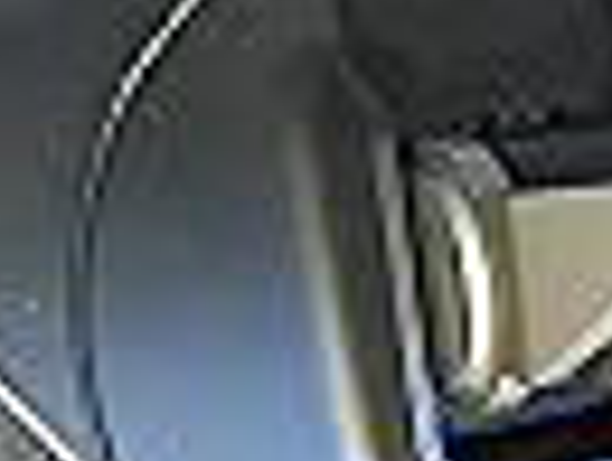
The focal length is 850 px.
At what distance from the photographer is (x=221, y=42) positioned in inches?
15.96

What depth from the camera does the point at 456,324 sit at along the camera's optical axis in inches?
13.97

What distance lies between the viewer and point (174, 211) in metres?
0.39

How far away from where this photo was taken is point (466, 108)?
1.495ft

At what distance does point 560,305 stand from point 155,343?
18.3 centimetres

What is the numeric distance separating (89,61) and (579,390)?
0.30 meters

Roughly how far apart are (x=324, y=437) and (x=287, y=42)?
18.9 cm

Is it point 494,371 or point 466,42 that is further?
point 466,42

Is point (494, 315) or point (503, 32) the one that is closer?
point (494, 315)

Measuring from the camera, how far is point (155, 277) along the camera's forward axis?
1.264 feet

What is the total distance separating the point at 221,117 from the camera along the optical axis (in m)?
0.40

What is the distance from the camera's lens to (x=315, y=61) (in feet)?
1.36

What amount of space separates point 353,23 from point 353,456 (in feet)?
0.73

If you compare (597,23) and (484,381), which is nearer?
(484,381)

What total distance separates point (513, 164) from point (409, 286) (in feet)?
0.24

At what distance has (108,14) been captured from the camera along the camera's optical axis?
1.298 feet

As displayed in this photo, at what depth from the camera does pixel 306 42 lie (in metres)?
0.41

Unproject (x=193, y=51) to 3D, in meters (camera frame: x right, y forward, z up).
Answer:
(-0.051, 0.402, 0.082)

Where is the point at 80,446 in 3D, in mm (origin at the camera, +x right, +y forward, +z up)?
(-98, 370, -95)

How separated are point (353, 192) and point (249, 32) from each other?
0.09 m

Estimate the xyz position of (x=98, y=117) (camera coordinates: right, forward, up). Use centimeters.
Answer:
(-9.2, 39.0, 5.0)
